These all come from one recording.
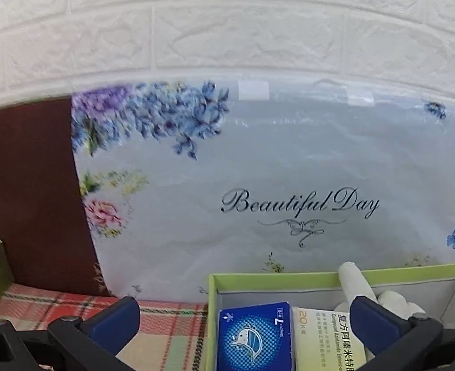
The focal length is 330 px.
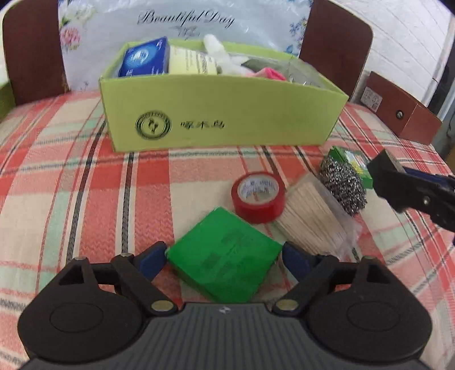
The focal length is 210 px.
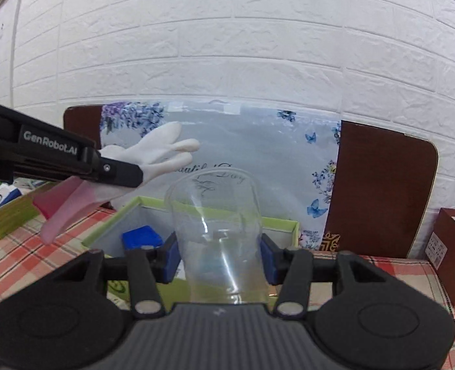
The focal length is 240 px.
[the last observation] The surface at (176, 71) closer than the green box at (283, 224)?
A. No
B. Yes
A

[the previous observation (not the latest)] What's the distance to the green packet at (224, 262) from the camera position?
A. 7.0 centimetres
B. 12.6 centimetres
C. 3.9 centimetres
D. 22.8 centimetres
B

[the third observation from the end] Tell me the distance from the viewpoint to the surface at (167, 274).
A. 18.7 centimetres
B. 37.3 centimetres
B

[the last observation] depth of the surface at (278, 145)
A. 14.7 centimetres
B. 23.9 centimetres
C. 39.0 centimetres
C

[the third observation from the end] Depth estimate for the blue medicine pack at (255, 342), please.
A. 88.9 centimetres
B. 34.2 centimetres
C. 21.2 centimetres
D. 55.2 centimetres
C

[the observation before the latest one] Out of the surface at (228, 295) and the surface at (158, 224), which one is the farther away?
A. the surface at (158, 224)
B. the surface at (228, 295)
A

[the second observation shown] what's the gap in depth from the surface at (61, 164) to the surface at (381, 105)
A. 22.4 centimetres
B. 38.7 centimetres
A

